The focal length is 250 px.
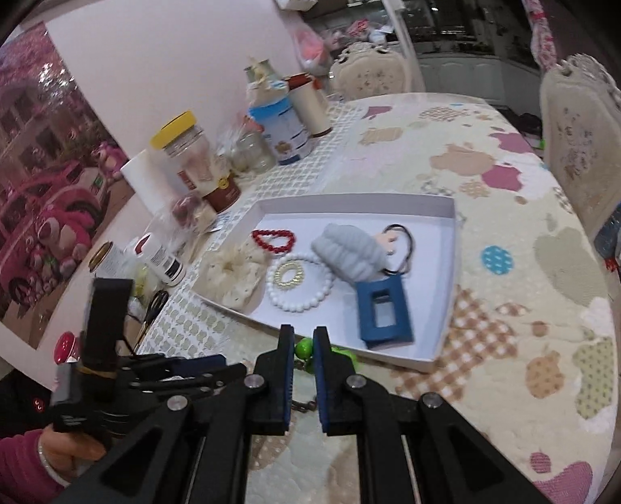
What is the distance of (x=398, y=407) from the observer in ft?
0.203

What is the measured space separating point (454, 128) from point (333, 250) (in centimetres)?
46.4

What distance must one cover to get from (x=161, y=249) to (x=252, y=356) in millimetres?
282

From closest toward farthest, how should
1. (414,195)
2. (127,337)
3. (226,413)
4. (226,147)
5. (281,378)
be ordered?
(226,413), (281,378), (414,195), (127,337), (226,147)

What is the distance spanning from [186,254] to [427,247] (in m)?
0.450

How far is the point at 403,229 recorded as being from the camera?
30.0 cm

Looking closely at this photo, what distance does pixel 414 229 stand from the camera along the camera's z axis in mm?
301

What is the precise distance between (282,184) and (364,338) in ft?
1.347

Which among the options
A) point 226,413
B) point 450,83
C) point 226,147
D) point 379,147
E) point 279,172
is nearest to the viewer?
point 226,413

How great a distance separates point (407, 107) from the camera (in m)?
0.626

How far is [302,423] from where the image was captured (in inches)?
7.53

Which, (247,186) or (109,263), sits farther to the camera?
(247,186)

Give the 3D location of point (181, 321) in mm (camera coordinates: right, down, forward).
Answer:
(-210, 111, 355)

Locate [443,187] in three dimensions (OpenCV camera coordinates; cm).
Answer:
(20.5, -10.2, 33.6)

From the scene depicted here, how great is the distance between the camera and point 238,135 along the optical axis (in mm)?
628

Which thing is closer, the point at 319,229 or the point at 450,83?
the point at 319,229

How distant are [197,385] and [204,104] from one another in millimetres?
799

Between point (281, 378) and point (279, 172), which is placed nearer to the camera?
point (281, 378)

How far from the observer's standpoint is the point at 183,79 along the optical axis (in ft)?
1.826

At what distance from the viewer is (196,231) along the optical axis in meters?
0.488

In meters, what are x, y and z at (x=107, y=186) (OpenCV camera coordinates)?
(-0.466, -0.163, 0.418)

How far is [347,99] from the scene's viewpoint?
1.260 metres

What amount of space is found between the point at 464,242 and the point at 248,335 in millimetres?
290
